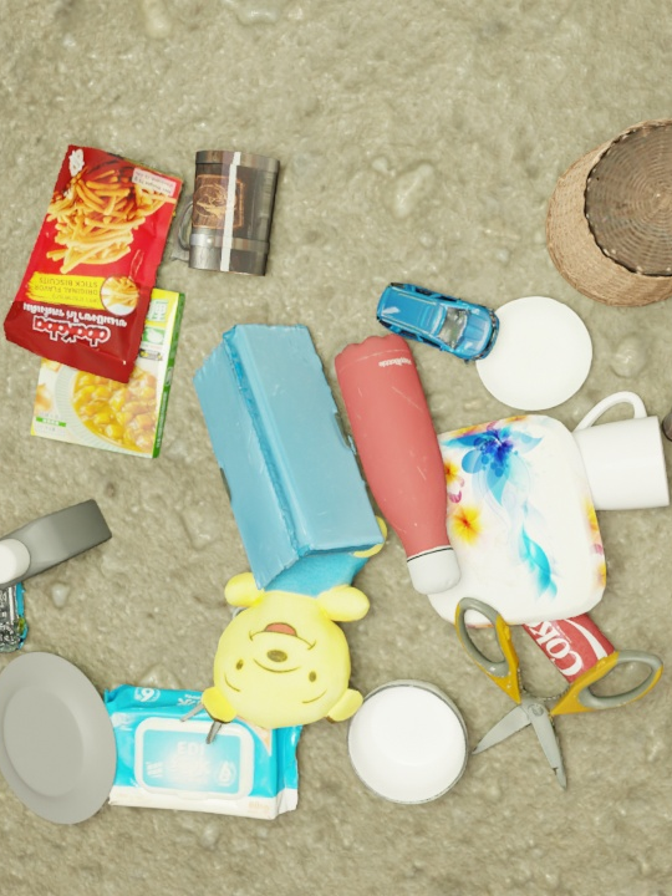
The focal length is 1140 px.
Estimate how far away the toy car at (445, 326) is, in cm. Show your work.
Edges: (378, 301), (495, 340)
True size across the view ≈ 11.3 cm
Size in the image = sqrt((495 - 378)^2 + (340 - 301)^2) = 123 px
Depth = focal length * true size / size in the image = 1140 * 11.3 / 123 = 104.7 cm
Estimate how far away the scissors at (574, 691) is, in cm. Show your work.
Edges: (455, 609), (652, 689)
True size across the view ≈ 19.5 cm
Size in the image = sqrt((652 - 455)^2 + (689 - 609)^2) = 213 px
Depth = focal length * true size / size in the image = 1140 * 19.5 / 213 = 104.4 cm
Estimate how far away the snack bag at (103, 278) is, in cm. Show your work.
Edges: (130, 160), (62, 364)
True size across the view ≈ 20.9 cm
Size in the image = sqrt((130 - 62)^2 + (364 - 160)^2) = 215 px
Depth = focal length * true size / size in the image = 1140 * 20.9 / 215 = 110.8 cm
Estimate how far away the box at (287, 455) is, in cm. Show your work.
Edges: (237, 324), (319, 557)
True size across the view ≈ 23.2 cm
Size in the image = sqrt((319 - 237)^2 + (557 - 324)^2) = 247 px
Depth = focal length * true size / size in the image = 1140 * 23.2 / 247 = 107.1 cm
